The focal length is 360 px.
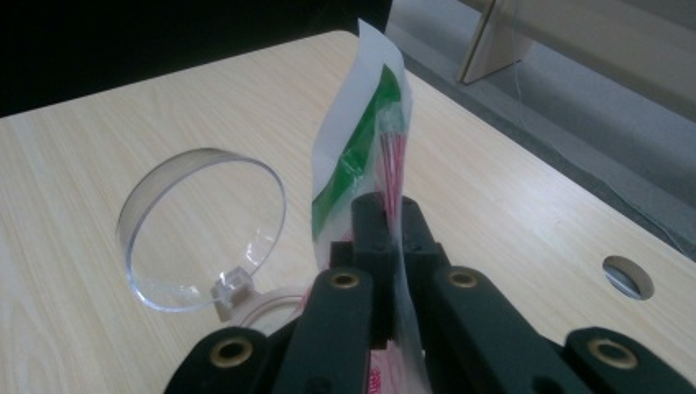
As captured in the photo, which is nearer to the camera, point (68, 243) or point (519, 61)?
point (68, 243)

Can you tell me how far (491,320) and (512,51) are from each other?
87.36 inches

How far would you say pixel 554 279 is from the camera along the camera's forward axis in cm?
34.5

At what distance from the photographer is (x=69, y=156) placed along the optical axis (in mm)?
365

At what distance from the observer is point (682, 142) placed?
179.2 centimetres

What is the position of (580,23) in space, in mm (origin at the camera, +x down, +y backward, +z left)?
(-676, -1380, -908)

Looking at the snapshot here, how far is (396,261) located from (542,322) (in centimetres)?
29.9

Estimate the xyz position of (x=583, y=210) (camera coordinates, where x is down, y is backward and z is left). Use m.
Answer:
(0.016, -0.411, -0.274)

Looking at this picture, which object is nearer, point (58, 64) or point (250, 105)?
point (250, 105)

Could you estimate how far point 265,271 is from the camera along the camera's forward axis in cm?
31.2

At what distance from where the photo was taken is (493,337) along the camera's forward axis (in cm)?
5.5

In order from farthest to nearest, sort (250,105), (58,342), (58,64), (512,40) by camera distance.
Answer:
(512,40) → (58,64) → (250,105) → (58,342)

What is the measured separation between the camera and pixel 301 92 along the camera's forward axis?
48.5cm

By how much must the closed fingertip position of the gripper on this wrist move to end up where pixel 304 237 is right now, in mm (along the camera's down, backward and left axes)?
(31, -228, 50)

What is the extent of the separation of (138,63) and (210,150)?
2.328ft

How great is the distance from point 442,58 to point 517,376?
2185 millimetres

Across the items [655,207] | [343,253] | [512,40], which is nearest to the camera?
[343,253]

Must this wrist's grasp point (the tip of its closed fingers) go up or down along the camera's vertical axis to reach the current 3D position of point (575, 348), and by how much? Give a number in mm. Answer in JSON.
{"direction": "down", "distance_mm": 17}

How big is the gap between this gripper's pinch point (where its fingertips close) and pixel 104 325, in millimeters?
261

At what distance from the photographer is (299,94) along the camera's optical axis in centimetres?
48.3

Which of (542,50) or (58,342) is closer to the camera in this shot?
(58,342)

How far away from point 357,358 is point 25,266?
13.92 inches

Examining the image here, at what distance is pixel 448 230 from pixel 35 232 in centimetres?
38.0

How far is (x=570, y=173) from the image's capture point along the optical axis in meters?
1.532

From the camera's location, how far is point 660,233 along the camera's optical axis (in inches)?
53.80

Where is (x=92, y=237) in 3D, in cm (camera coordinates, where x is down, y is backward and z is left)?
(3.5, -31.1, 22.3)

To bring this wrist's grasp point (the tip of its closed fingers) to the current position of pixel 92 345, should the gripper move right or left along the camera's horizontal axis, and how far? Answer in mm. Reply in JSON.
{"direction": "left", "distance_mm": 193}
